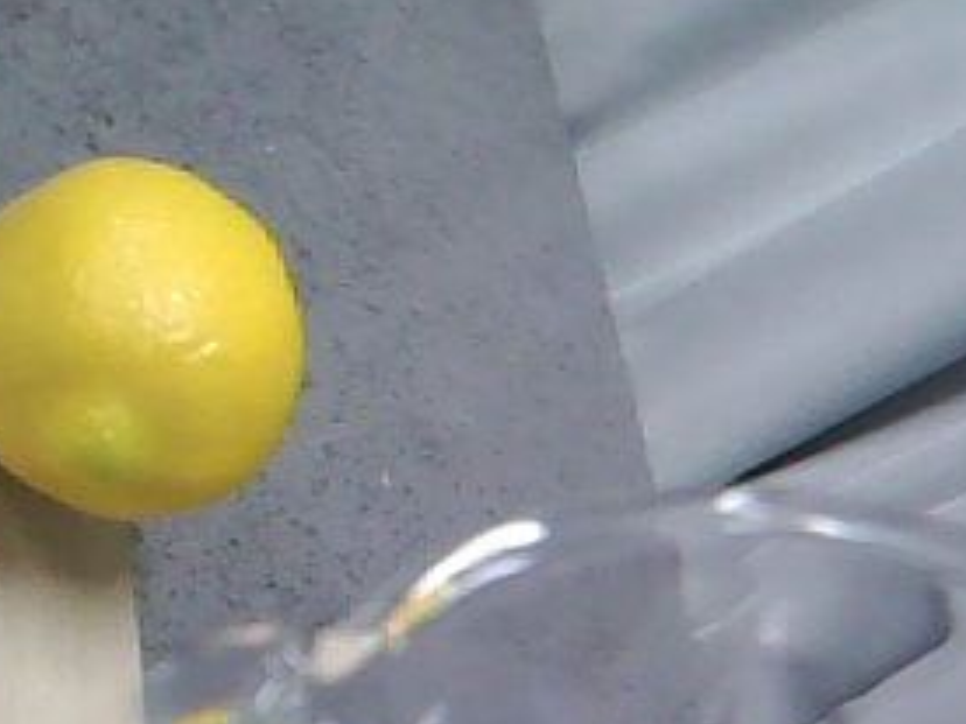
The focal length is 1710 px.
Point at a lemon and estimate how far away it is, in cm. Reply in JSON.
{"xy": [120, 316], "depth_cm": 31.0}
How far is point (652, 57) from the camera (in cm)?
76.6
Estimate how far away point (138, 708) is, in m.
0.354
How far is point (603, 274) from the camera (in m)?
0.740
